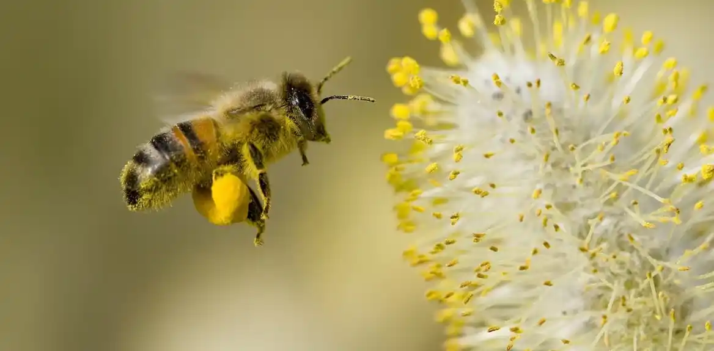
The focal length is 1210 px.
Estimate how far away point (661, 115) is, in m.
0.071
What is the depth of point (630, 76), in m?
0.072
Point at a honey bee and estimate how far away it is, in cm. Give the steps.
Location: (229, 143)
Opposite edges: (124, 196), (370, 97)
Size in the image = sqrt((370 - 124)**2 + (196 - 97)**2) = 265 px
Physical size ~ 1.5 cm
Depth = focal length * physical size / size in the image = 1210 * 1.5 / 265 = 6.8 cm
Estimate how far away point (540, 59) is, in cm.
7.2
